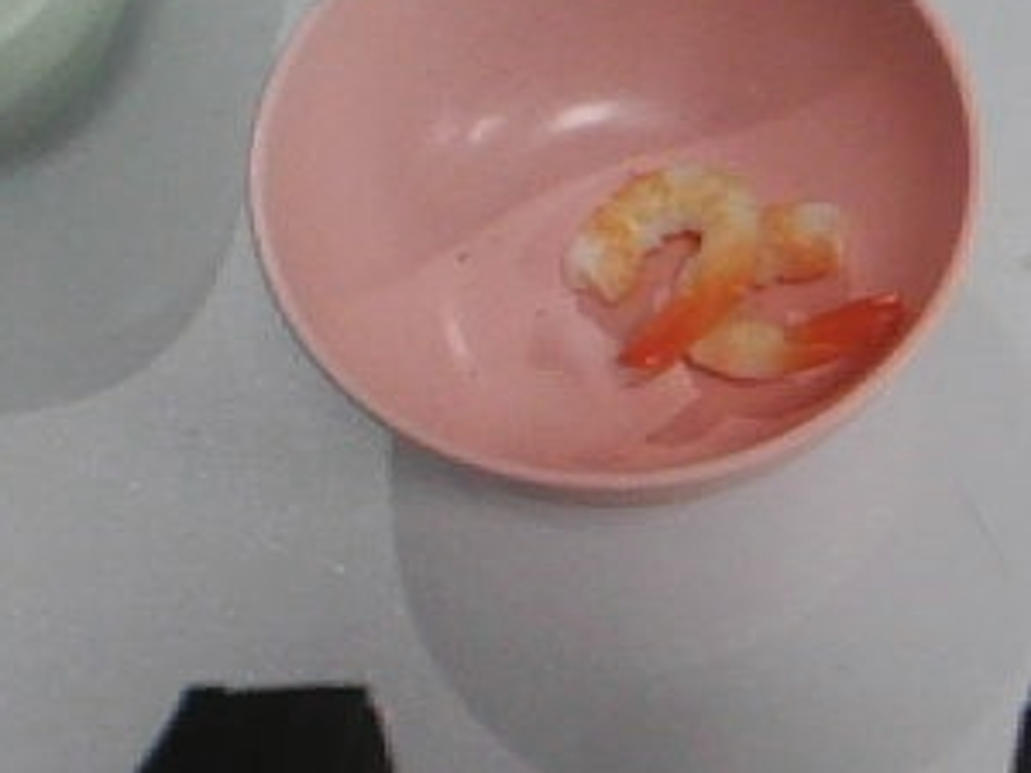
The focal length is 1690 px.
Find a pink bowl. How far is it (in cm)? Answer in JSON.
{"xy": [572, 32], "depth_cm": 35.9}
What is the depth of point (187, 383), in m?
0.36
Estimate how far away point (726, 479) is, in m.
0.29
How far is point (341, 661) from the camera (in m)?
0.33
